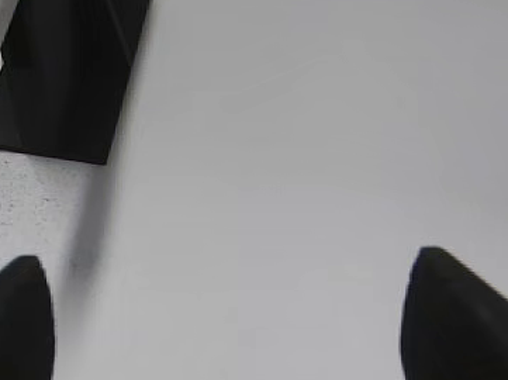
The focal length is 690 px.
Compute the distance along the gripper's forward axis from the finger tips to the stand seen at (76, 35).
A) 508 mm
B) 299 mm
B) 299 mm
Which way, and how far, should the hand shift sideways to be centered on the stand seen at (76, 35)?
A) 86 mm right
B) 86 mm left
B) 86 mm left
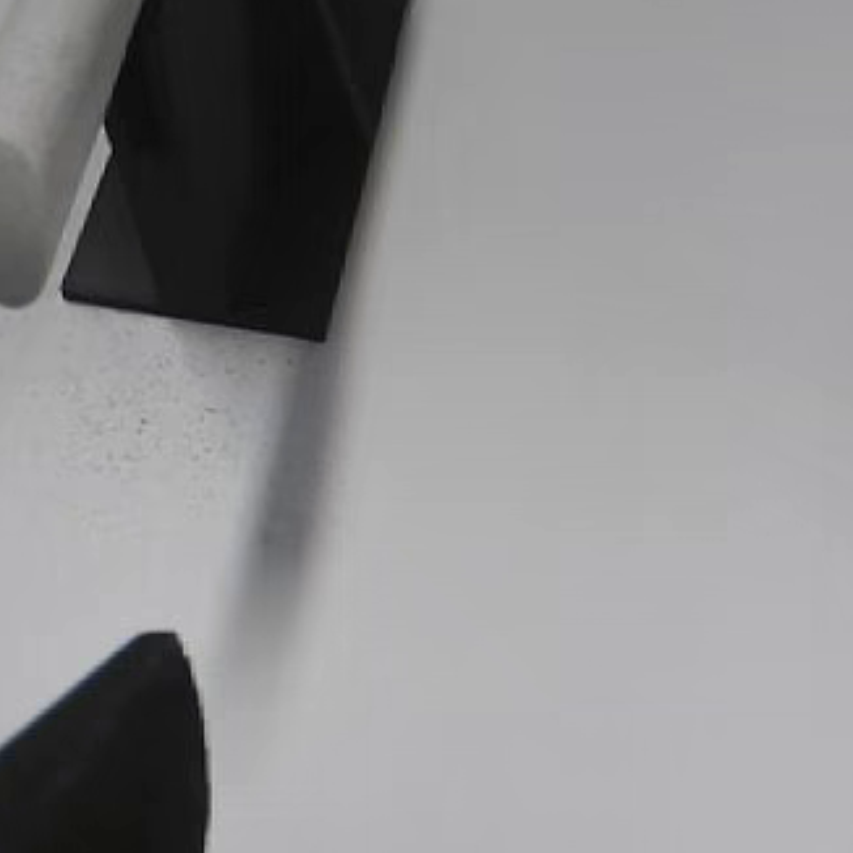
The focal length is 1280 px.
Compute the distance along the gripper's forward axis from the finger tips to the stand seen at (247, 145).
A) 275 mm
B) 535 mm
A) 275 mm
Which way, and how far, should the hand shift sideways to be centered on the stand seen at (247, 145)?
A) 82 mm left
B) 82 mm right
A) 82 mm left
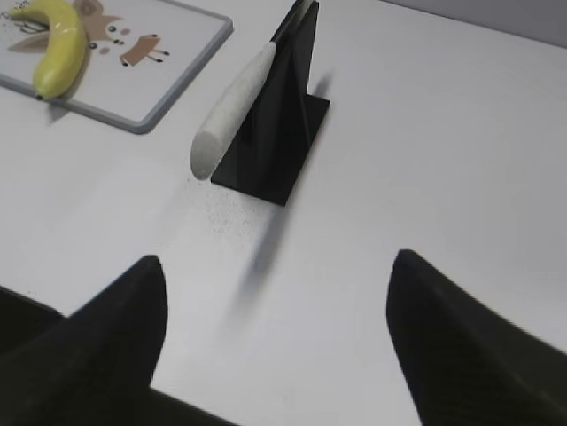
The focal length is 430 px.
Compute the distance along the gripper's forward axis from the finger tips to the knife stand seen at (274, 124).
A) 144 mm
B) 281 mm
B) 281 mm
